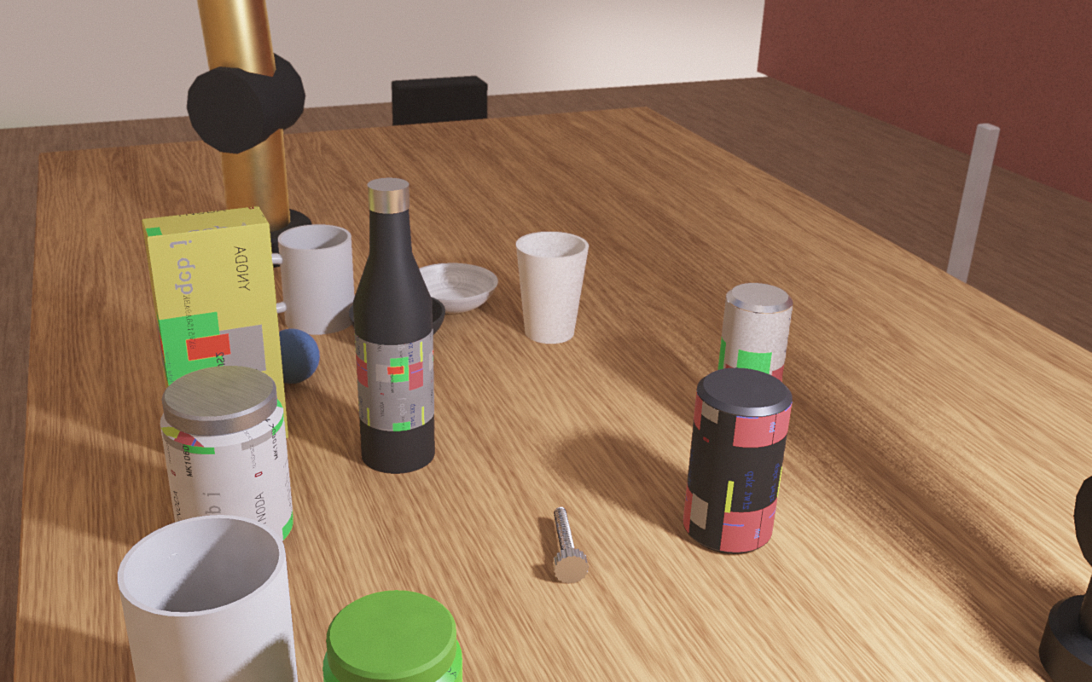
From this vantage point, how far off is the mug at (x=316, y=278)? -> Around 105.8 centimetres
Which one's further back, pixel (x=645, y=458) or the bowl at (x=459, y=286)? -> The bowl at (x=459, y=286)
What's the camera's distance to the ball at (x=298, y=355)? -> Around 96.6 centimetres
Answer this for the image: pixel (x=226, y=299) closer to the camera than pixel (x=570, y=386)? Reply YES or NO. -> YES
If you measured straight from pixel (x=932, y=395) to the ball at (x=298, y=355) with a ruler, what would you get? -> Around 58.2 centimetres
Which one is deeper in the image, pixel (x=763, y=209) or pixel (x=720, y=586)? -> Pixel (x=763, y=209)
